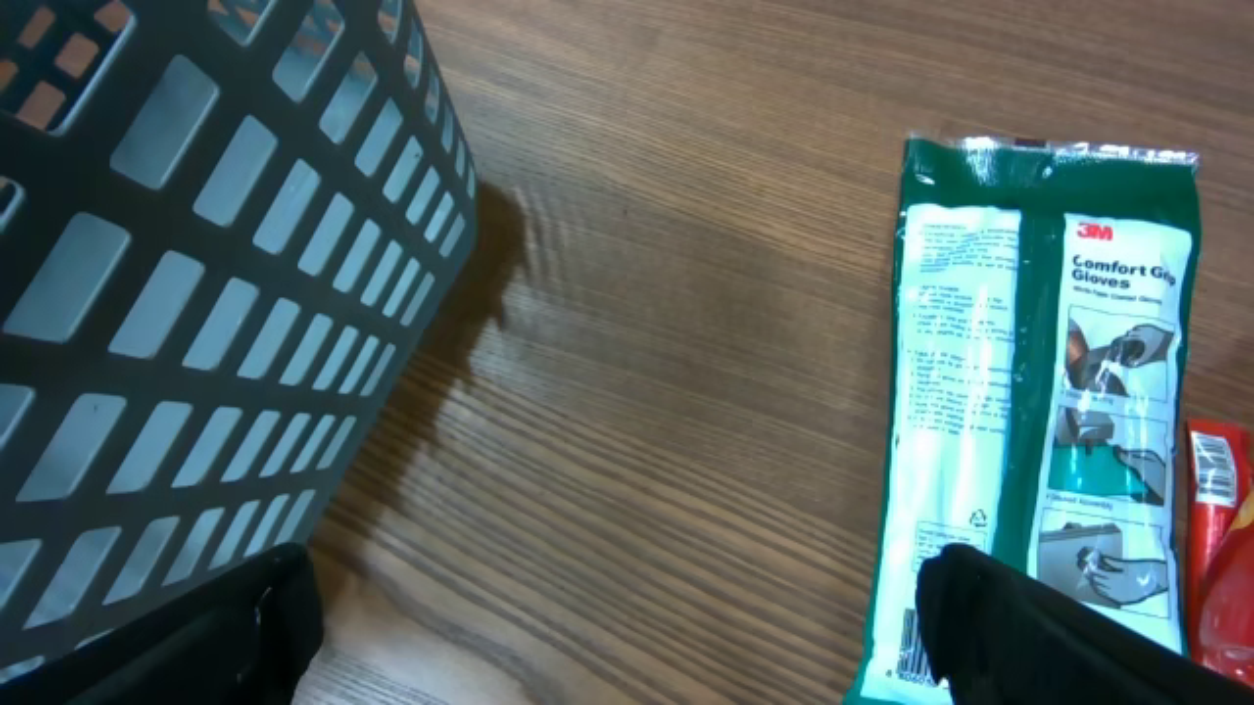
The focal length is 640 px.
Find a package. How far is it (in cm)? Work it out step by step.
Location: (1051, 232)
Edge pixels: (889, 419), (1173, 432)
Size in the image = √((1173 - 889)² + (432 - 419)²) = 284 px
Actual size ≈ 12.6 cm
Distance from the camera = focal length · actual size / size in the image = 640 · 12.6 / 284 = 28.4 cm
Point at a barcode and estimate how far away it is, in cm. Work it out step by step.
Location: (1211, 453)
Edge pixels: (1212, 438), (1217, 504)
Size in the image = √((1217 - 1212)² + (504 - 438)²) = 66 px
Actual size ≈ 3.0 cm
Distance from the camera = focal length · actual size / size in the image = 640 · 3.0 / 66 = 29.1 cm
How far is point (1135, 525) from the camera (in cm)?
27.9
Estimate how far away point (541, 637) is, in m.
0.308
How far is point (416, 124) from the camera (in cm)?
21.8
